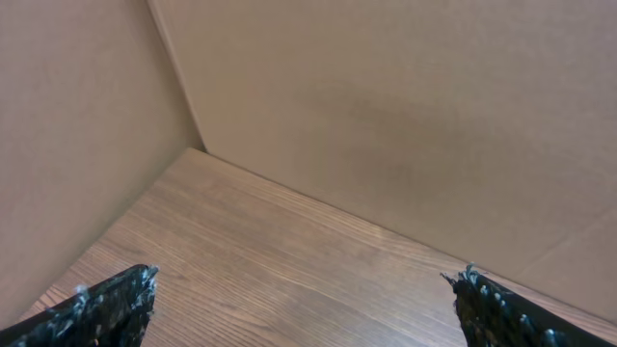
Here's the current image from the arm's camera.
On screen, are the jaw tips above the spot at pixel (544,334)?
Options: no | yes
yes
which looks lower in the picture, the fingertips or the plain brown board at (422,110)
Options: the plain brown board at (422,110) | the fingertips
the fingertips
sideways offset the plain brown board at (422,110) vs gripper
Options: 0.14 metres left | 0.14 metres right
0.14 metres right
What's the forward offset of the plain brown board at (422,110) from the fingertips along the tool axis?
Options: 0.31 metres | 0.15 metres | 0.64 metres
0.31 metres
